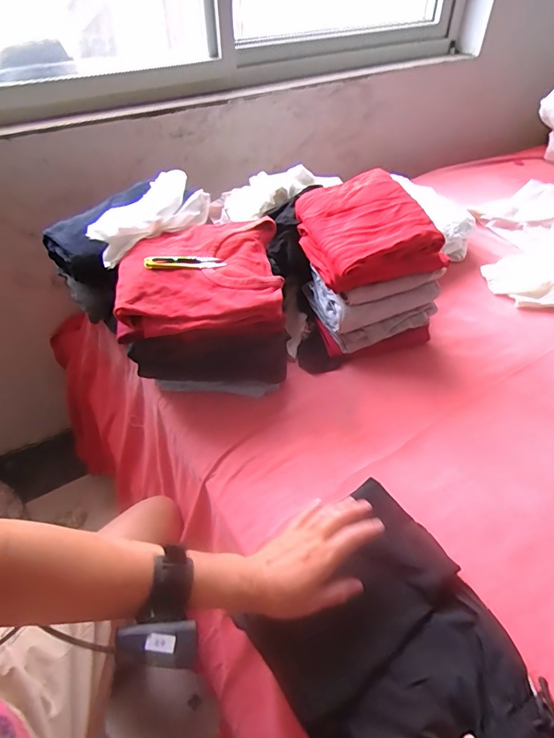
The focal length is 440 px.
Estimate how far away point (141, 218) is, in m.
0.722
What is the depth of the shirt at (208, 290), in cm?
68.8
